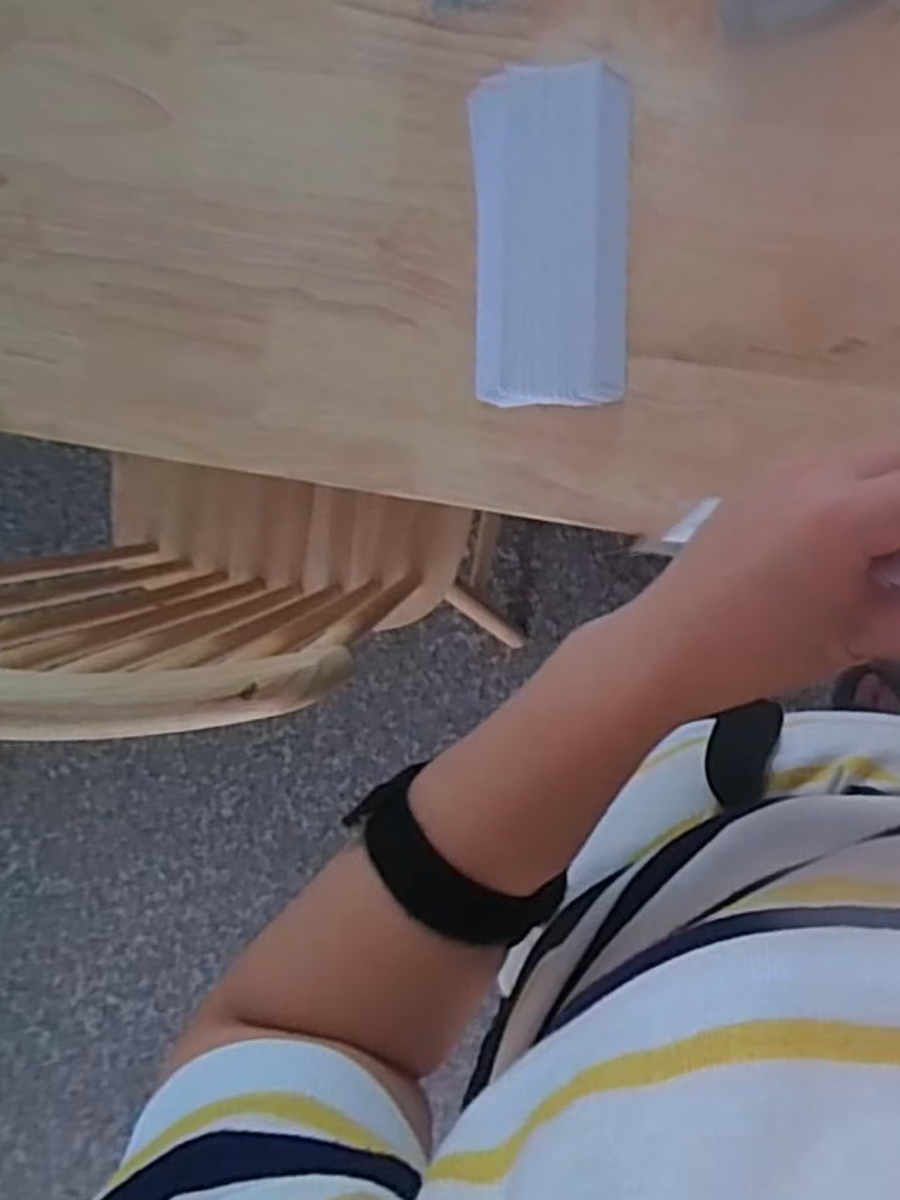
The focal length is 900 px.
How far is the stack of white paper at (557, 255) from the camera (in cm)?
56.4
